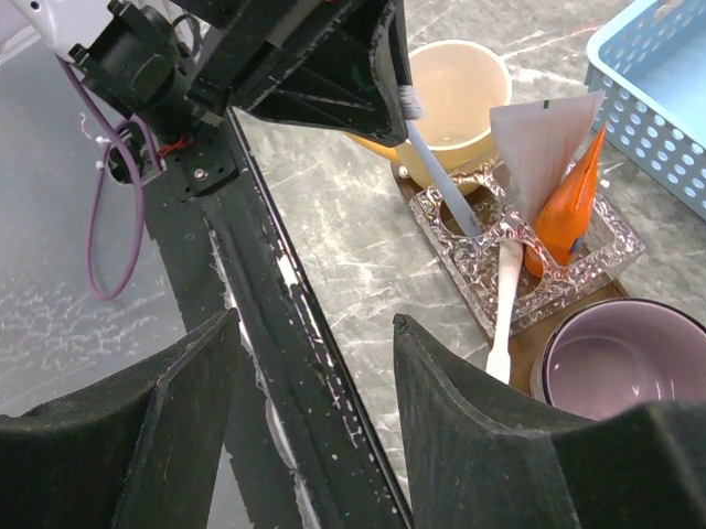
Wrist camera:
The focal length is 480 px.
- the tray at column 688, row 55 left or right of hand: right
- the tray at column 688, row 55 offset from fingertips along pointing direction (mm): 301
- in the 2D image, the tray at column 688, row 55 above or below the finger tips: above
